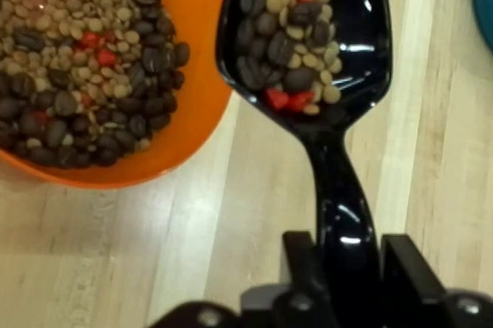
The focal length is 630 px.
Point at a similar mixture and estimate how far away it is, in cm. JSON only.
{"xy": [289, 66], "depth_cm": 17.0}
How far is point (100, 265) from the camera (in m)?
0.260
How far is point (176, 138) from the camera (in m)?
0.246
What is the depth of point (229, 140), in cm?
30.2
